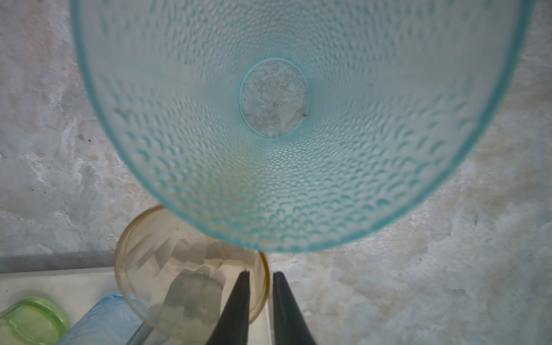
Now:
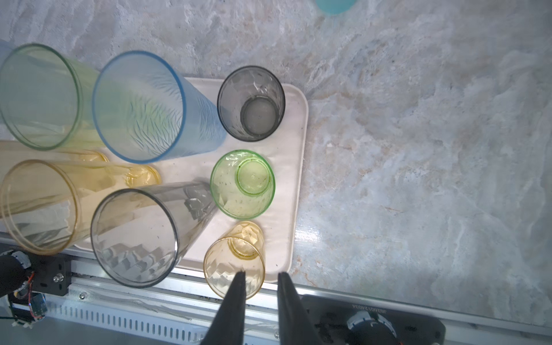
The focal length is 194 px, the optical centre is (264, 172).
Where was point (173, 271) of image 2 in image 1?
out of view
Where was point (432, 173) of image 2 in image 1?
[452, 327]
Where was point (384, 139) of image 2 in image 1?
[382, 298]
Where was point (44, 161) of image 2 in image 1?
out of view
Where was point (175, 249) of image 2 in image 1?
out of view
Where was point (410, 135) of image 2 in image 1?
[418, 288]
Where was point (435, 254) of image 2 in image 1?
out of view
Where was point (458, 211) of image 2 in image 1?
out of view
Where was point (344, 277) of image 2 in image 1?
out of view
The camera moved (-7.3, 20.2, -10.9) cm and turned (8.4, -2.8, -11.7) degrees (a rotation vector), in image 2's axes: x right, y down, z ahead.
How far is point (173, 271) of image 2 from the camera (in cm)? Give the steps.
Match in image 1: out of view, so can't triangulate
Depth ≈ 32.6 cm
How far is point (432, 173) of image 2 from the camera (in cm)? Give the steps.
Match in image 1: (452, 327)
Lens distortion: small, but non-square pixels can throw off triangulation
Depth ≈ 26.5 cm
